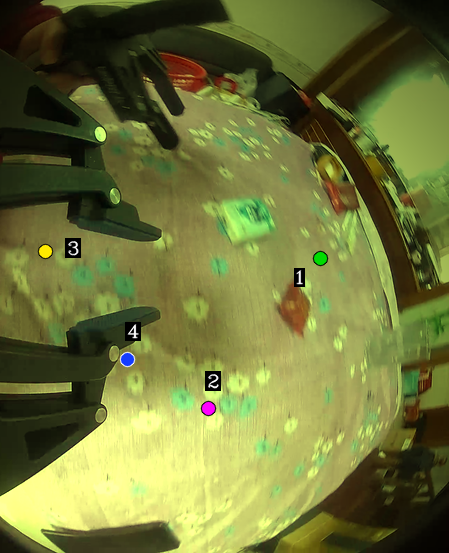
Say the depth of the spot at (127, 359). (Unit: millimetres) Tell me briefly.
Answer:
Maybe 169 mm.
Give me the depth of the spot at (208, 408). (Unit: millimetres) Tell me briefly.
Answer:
The camera is 183 mm from the spot at (208, 408).
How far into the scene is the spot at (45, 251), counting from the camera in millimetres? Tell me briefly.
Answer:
Around 158 mm.
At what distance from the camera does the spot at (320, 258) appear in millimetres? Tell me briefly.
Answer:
Depth: 340 mm.
